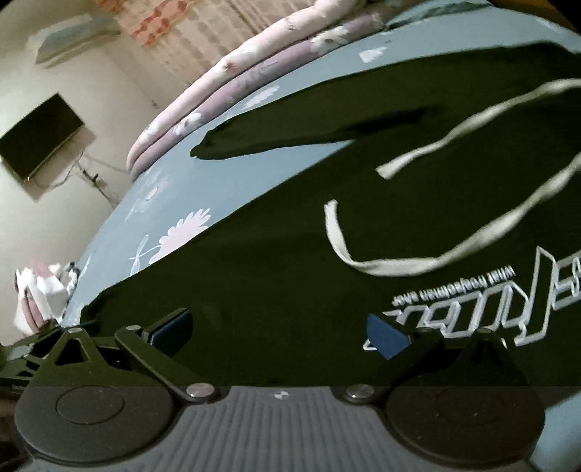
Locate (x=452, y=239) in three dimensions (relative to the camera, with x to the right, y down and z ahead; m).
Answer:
(0.104, -0.007, 0.142)

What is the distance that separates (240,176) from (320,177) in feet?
0.614

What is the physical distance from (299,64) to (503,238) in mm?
957

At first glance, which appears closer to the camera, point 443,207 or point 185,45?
point 443,207

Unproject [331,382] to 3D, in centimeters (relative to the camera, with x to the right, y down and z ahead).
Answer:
(2.8, 7.4, 13.9)

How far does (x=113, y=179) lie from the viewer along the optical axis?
69.99 inches

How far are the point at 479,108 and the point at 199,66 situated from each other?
106.21 inches

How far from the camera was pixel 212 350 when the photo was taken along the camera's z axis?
208mm

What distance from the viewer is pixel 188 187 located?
1.797 feet

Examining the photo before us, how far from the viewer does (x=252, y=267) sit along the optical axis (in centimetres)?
24.0

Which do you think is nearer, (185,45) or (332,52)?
(332,52)

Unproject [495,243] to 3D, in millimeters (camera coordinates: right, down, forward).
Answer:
(124, -4, 121)

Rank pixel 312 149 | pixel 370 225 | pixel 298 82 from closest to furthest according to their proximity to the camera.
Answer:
1. pixel 370 225
2. pixel 312 149
3. pixel 298 82

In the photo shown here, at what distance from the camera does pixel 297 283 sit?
0.198 m

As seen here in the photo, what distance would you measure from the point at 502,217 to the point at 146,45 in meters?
3.078

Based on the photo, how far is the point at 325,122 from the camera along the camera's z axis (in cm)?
33.7

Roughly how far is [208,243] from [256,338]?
0.156 meters

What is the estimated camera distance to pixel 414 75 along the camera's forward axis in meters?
0.289

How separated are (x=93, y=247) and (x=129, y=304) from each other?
877 millimetres

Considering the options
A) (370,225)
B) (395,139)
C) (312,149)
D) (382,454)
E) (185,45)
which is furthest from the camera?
(185,45)

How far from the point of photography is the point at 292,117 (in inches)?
16.80

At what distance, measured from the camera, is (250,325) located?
19.9cm

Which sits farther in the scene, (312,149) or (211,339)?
(312,149)
